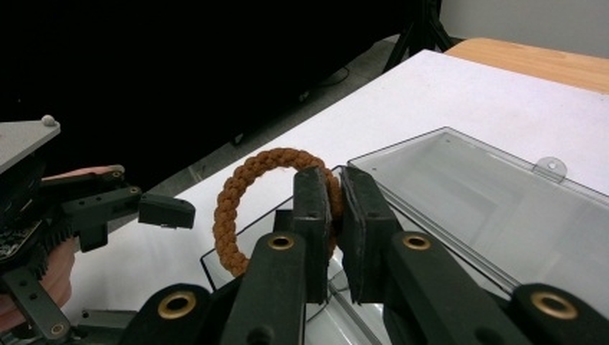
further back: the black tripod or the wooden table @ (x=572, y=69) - The black tripod.
